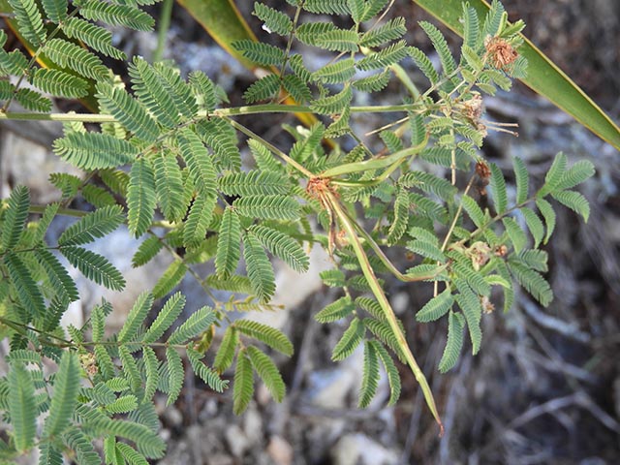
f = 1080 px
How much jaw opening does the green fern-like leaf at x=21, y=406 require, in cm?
0.8 centimetres
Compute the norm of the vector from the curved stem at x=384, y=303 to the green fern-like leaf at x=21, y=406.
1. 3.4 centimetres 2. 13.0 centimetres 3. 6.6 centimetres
2
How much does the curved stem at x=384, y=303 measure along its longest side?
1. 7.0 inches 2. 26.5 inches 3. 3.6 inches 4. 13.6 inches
3
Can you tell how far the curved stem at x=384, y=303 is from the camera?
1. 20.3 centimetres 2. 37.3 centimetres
2
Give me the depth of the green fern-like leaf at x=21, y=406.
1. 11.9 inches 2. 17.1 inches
1
